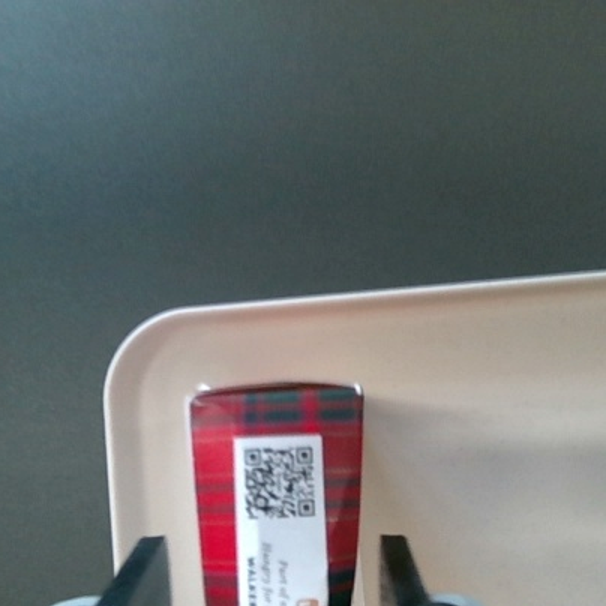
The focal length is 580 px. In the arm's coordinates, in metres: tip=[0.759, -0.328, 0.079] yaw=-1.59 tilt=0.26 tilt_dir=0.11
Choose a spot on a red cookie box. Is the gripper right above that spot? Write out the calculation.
Red cookie box: pixel (276, 540)
Where the gripper would land: (267, 554)
Gap right in the image ≈ 0.007 m
Gap up in the image ≈ 0.011 m
Image right, in the arm's axes = (cos(yaw), sin(yaw)) = (cos(-1.59), sin(-1.59)) = (-0.019, -1.000)
Image up, in the arm's axes = (-sin(yaw), cos(yaw)) = (1.000, -0.019)
Move = gap right · image right + gap up · image up = 0.007 · (-0.019, -1.000) + 0.011 · (1.000, -0.019) = (0.011, -0.007) m
Goal = tip + move = (0.759, -0.328) + (0.011, -0.007) = (0.770, -0.335) m
Length of the move = √(0.011² + (-0.007)²) = 0.013 m
Lined up (within 0.02 m)? 0.013 < 0.02, so yes
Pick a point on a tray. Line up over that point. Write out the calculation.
Tray: pixel (546, 435)
Where the gripper would land: (267, 554)
Gap right in the image ≈ 0.103 m
Gap up in the image ≈ 0.030 m
Image right, in the arm's axes = (cos(yaw), sin(yaw)) = (cos(-1.59), sin(-1.59)) = (-0.019, -1.000)
Image up, in the arm's axes = (-sin(yaw), cos(yaw)) = (1.000, -0.019)
Move = gap right · image right + gap up · image up = 0.103 · (-0.019, -1.000) + 0.030 · (1.000, -0.019) = (0.028, -0.104) m
Goal = tip + move = (0.759, -0.328) + (0.028, -0.104) = (0.787, -0.432) m
Length of the move = √(0.028² + (-0.104)²) = 0.108 m
Lined up to begin with (within 0.02 m)? 0.108 ≥ 0.02, so no
